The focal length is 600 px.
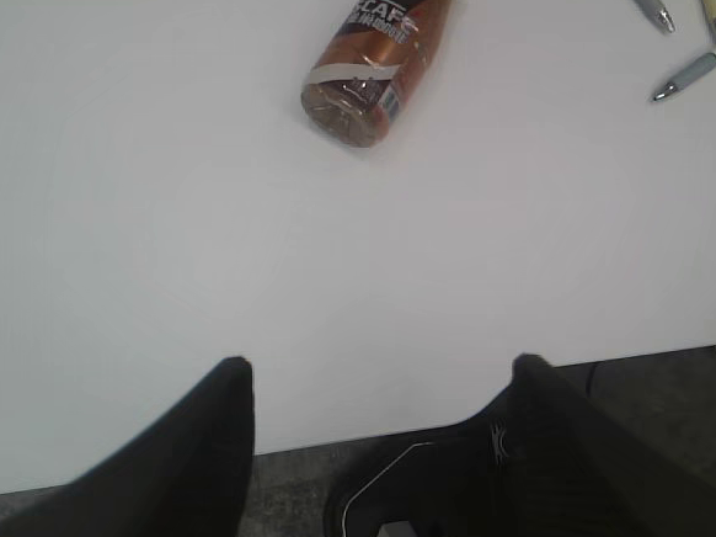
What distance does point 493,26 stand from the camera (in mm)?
413

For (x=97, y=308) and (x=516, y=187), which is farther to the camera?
(x=516, y=187)

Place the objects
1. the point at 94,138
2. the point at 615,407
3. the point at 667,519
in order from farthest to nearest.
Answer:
the point at 615,407
the point at 94,138
the point at 667,519

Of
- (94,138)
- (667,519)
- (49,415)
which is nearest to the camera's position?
(667,519)

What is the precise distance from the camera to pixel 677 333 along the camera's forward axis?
15.15 inches

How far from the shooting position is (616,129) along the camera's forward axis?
406mm

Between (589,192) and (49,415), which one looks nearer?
(49,415)

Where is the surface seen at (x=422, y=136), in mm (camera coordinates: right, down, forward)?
(43, -87, 394)

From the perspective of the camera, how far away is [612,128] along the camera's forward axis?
406mm

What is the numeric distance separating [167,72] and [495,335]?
0.266 meters

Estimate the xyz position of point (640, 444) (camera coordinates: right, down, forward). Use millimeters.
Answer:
(40, 25, 86)

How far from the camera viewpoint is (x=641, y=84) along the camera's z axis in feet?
1.360

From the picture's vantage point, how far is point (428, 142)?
393mm

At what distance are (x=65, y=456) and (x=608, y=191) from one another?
0.364 meters

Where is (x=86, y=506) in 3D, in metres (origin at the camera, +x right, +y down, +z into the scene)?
(-0.031, 0.027, 0.073)

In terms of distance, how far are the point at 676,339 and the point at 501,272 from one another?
0.118 m

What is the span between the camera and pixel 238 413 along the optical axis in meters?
0.107

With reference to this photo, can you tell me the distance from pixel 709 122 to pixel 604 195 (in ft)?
0.317

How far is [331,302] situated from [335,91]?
4.89 inches

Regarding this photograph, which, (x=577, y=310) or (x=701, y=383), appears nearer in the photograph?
(x=577, y=310)

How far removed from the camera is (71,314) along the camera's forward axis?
0.355 meters

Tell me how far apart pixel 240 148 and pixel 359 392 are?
0.168 metres

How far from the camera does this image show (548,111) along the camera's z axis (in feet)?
1.327
